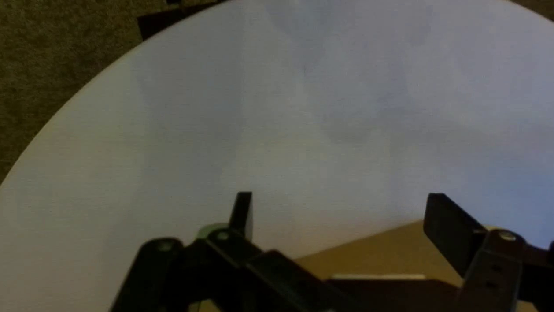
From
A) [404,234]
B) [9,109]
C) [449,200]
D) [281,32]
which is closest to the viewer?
[449,200]

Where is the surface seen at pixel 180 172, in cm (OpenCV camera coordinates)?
(-14.6, 2.5, 49.0)

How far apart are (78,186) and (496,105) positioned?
65.4 centimetres

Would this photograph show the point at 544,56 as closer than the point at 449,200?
No

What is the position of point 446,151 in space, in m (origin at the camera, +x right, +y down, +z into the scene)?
(0.274, -0.007, 0.521)

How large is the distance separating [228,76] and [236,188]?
0.170 meters

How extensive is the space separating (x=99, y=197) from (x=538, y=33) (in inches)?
27.80

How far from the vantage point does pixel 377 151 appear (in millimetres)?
513

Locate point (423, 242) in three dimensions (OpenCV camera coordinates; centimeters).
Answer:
(22.7, 13.4, 49.7)

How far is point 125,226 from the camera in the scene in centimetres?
49.7

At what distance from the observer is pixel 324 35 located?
1.553 ft

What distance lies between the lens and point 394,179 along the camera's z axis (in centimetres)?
52.3

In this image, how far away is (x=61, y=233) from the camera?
491 mm

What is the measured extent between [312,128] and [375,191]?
0.147m

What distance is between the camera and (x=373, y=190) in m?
0.523

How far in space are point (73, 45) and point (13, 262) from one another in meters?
0.901

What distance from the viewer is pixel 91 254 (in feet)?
1.643

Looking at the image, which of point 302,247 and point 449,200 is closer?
point 449,200

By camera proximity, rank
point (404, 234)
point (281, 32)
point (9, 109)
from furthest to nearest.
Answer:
point (9, 109) > point (404, 234) > point (281, 32)

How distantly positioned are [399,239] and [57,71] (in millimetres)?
1235

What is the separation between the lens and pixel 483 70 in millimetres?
498

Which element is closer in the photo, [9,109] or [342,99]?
[342,99]

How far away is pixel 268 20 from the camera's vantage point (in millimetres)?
462
